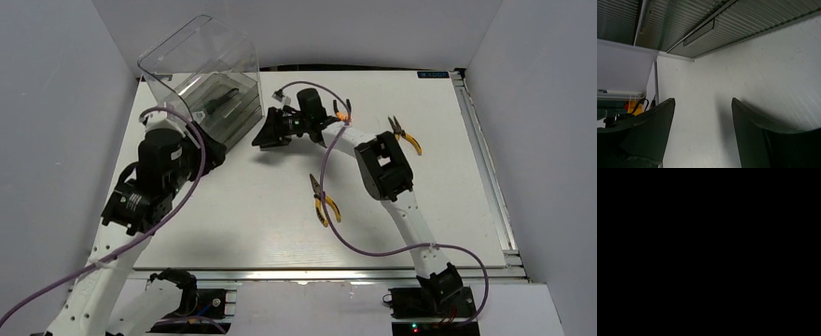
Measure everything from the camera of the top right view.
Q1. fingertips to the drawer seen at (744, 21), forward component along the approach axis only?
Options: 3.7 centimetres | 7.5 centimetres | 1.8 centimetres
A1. 3.7 centimetres

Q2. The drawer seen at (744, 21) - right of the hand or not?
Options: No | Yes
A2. Yes

